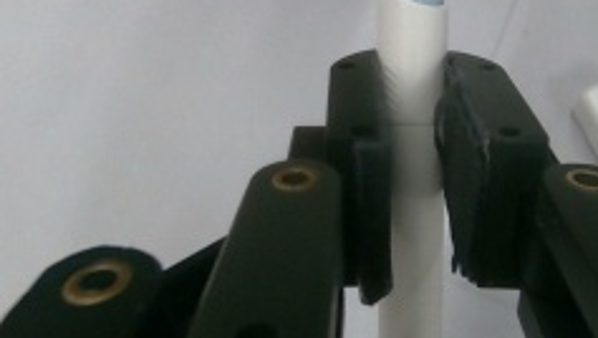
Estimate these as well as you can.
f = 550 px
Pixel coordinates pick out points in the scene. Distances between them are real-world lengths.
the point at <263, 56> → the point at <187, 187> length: 5.9 cm
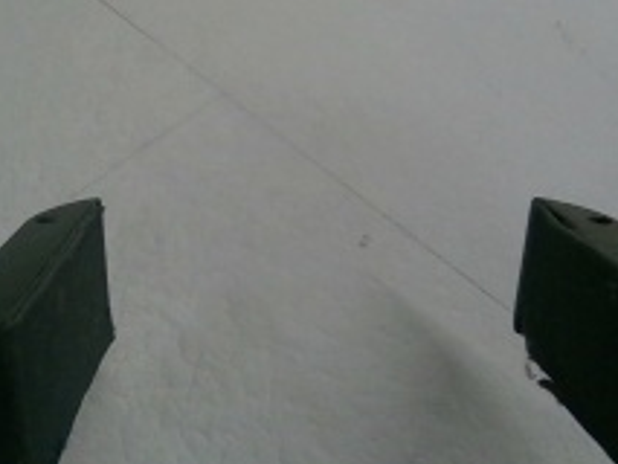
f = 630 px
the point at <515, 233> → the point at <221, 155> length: 6.7 cm
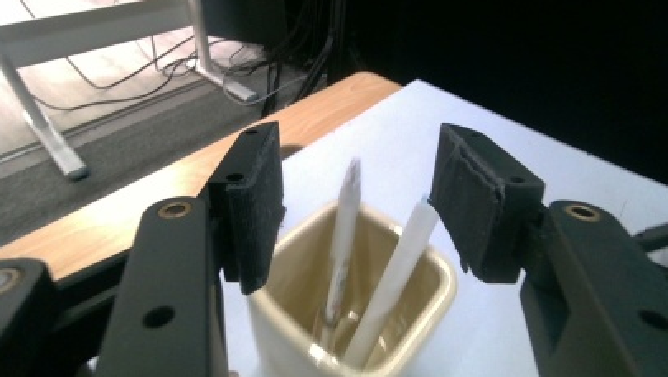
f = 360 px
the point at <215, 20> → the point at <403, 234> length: 199.8 cm
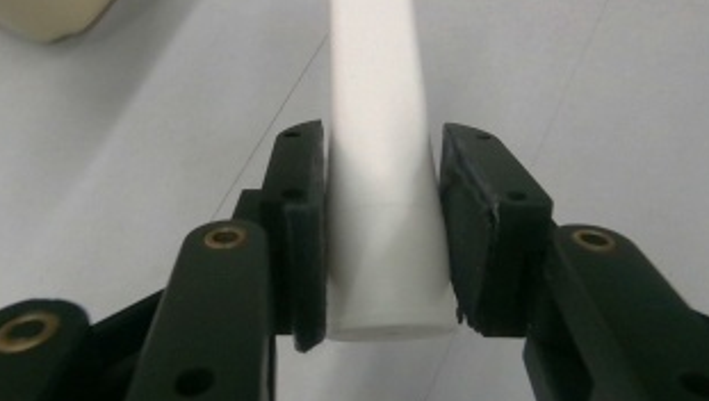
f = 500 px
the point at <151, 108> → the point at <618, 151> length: 17.4 cm
